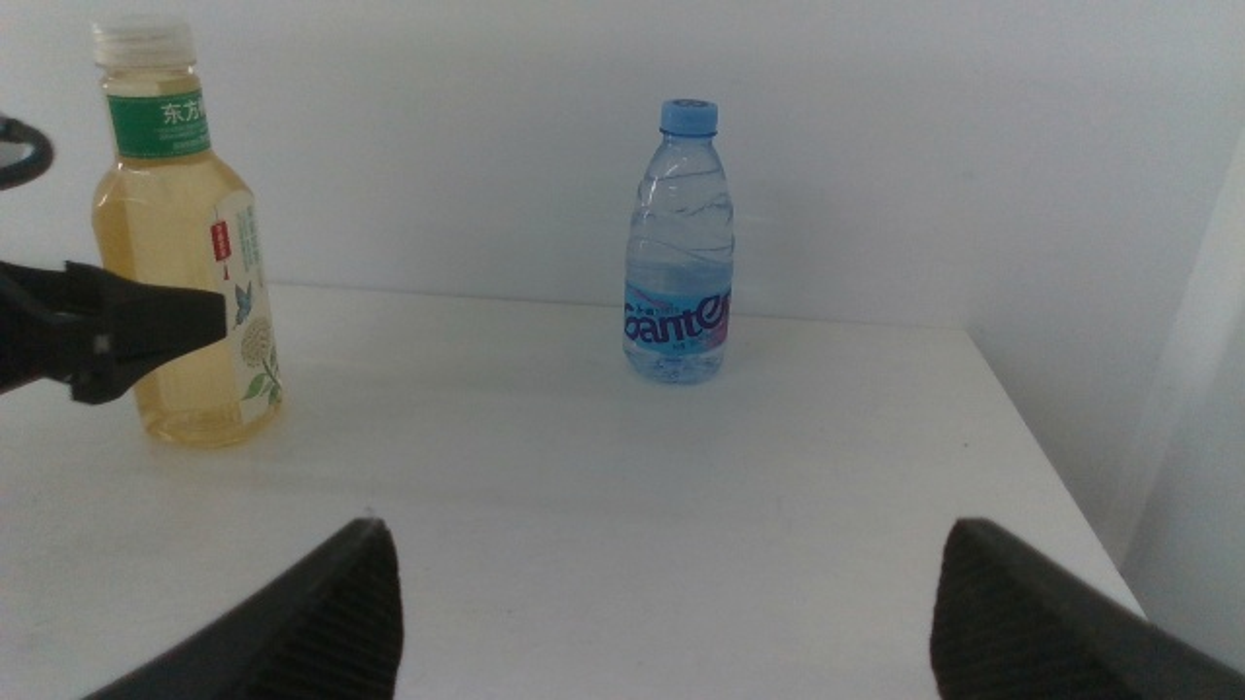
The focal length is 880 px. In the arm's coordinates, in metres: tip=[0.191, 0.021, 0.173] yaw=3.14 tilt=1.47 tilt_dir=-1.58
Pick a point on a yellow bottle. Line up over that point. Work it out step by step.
Yellow bottle: pixel (176, 203)
Going straight down, the gripper lands: below the image
Gap right in the image ≈ -0.202 m
Gap up in the image ≈ 0.289 m
Image right, in the arm's axes = (cos(yaw), sin(yaw)) = (cos(3.14), sin(3.14)) = (-1.000, 0.002)
Image up, in the arm's axes = (-sin(yaw), cos(yaw)) = (-0.002, -1.000)
Move = gap right × image right + gap up × image up = -0.202 × (-1.000, 0.002) + 0.289 × (-0.002, -1.000) = (0.201, -0.289) m
Target = tip + move = (0.191, 0.021) + (0.201, -0.289) = (0.392, -0.268) m
Distance to move = √(0.201² + (-0.289)²) = 0.352 m
Lined up before the move (within 0.02 m)? 0.352 ≥ 0.02, so no
